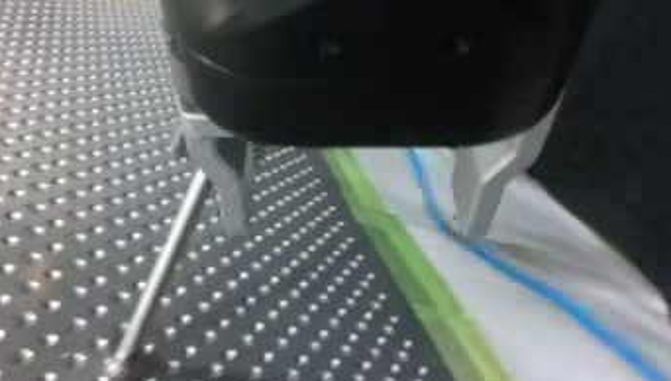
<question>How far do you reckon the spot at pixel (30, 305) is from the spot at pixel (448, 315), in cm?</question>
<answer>26.3 centimeters</answer>
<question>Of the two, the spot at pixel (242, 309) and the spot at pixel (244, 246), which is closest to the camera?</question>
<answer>the spot at pixel (242, 309)</answer>
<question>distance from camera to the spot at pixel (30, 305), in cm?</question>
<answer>25.1 centimeters</answer>
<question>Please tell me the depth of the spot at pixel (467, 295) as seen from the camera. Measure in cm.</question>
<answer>44.8 centimeters</answer>
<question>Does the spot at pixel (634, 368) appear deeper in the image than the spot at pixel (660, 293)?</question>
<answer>no</answer>
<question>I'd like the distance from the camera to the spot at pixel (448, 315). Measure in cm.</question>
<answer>41.0 centimeters</answer>
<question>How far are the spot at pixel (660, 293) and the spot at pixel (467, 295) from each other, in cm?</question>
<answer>35.9 centimeters</answer>
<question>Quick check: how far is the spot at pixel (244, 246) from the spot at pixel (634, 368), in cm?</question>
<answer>33.6 centimeters</answer>
